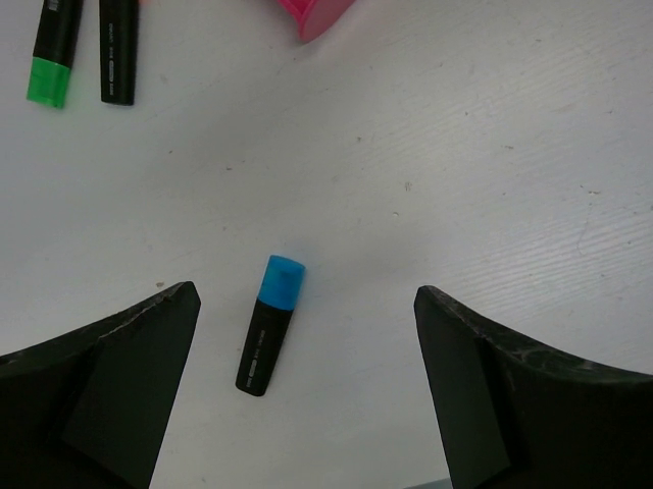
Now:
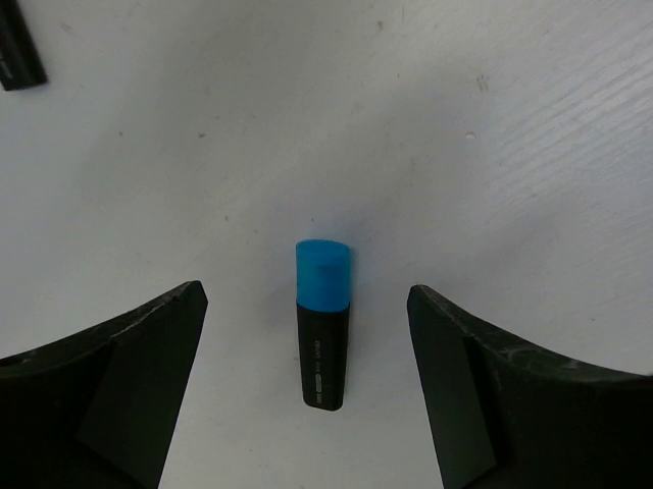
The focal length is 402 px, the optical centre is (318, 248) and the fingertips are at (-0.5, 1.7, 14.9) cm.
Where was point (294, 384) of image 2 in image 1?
[230, 371]
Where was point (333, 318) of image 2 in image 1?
[280, 315]
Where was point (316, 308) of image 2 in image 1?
[271, 303]
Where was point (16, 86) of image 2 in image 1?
[111, 100]
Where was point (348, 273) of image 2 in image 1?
[299, 284]
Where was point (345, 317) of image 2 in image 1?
[288, 317]
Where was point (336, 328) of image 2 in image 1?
[279, 324]
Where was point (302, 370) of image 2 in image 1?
[242, 356]
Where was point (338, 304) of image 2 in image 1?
[287, 304]
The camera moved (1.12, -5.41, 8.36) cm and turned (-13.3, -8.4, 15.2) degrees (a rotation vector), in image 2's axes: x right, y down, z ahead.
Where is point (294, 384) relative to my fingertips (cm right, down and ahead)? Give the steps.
Same point in image 1: (230, 371)
Lens distortion: small
Without the rotation = (230, 371) rotated by (13.3, 8.4, -15.2) degrees = (313, 284)
Parallax in y = 284 − 384 = -100 px
Pixels from centre = 284 − 248 = 36 px
Depth = (focal length × move down − pixels from centre × move ahead) ÷ parallax = (402 × (-5.41) − 36 × 8.36) ÷ (-100) = (-2174.82 − 300.96) ÷ (-100) = -2475.78 ÷ (-100) = 24.8 cm
Right of the camera = (x − centre x) × depth ÷ focal length = (294 − 318) × 24.8 ÷ 402 = -1.5 cm
Down from the camera = (y − centre y) × depth ÷ focal length = (384 − 248) × 24.8 ÷ 402 = 8.4 cm
From the fingertips = (right, down, depth) − fingertips = (-1.5, 8.4, 24.8) − (-0.5, 1.7, 14.9) = (-1.0, 6.7, 9.9) cm
Would closing now pinch that exact spot? no
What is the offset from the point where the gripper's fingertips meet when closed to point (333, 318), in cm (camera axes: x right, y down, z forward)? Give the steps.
Same point in image 1: (280, 315)
Lens distortion: small
Without the rotation = (280, 315) rotated by (13.3, 8.4, -15.2) degrees = (345, 222)
Parallax in y = 222 − 318 = -96 px
Pixels from centre = 222 − 248 = -26 px
Depth = (focal length × move down − pixels from centre × move ahead) ÷ parallax = (402 × (-5.41) − (-26) × 8.36) ÷ (-96) = (-2174.82 − (-217.36)) ÷ (-96) = -1957.46 ÷ (-96) = 20.4 cm
Right of the camera = (x − centre x) × depth ÷ focal length = (333 − 318) × 20.4 ÷ 402 = 0.8 cm
Down from the camera = (y − centre y) × depth ÷ focal length = (318 − 248) × 20.4 ÷ 402 = 3.6 cm
From the fingertips = (right, down, depth) − fingertips = (0.8, 3.6, 20.4) − (-0.5, 1.7, 14.9) = (1.3, 1.9, 5.5) cm
Would closing now pinch that exact spot? no
